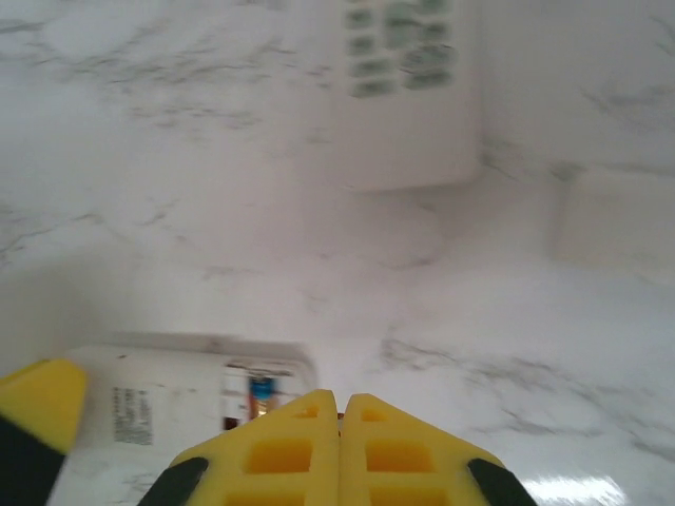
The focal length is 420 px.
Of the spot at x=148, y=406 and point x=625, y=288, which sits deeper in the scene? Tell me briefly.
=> the spot at x=148, y=406
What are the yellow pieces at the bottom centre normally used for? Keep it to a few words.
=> Gripping and picking up objects.
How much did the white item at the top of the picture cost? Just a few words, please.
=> Can't tell from the photo.
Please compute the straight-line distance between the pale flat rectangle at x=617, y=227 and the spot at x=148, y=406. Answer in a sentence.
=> They're about 8.1 inches apart.
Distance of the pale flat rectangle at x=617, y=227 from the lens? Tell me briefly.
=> Depth: 5.9 inches.
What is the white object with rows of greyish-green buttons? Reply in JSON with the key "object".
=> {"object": "remote control"}
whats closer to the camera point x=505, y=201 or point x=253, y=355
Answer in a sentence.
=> Point x=505, y=201 is closer.
